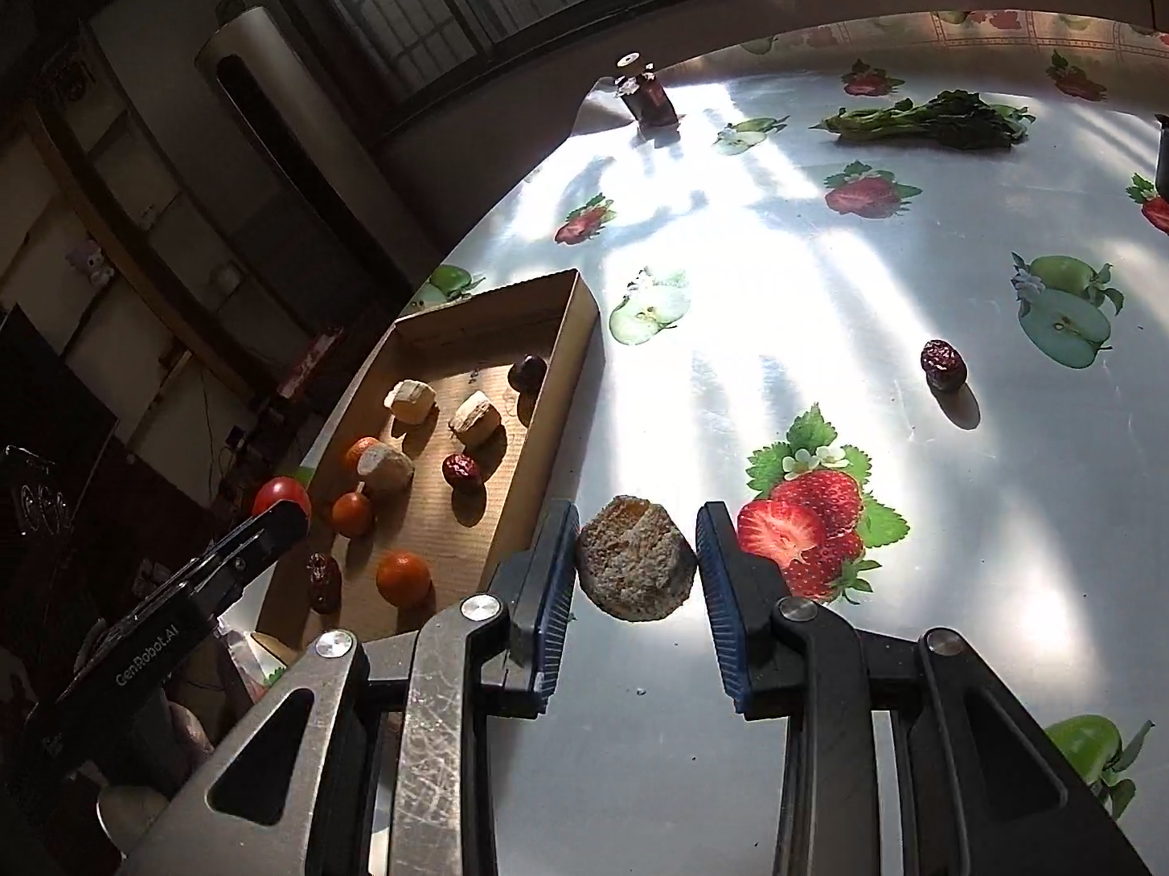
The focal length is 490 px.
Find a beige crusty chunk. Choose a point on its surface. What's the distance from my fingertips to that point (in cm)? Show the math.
Where the fingertips would meet: at (636, 522), depth ≈ 12.9 cm
Beige crusty chunk: at (637, 559), depth ≈ 10.3 cm
Forward = object depth − fingertip depth = 10.3 − 12.9 = -2.6 cm
Right of the fingertips ≈ 0.0 cm
Down from the fingertips ≈ 0.1 cm
Distance = √(forward² + right² + down²) = √((-2.6)² + 0.0² + 0.1²) = 2.6 cm
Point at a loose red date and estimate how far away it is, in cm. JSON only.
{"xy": [942, 362], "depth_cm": 19.5}
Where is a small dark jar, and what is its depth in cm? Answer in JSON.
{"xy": [650, 97], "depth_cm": 57.3}
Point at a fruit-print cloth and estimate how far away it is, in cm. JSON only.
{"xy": [801, 282], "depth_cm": 28.8}
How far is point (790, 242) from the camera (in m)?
0.318
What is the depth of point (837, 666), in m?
0.062
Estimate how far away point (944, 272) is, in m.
0.245
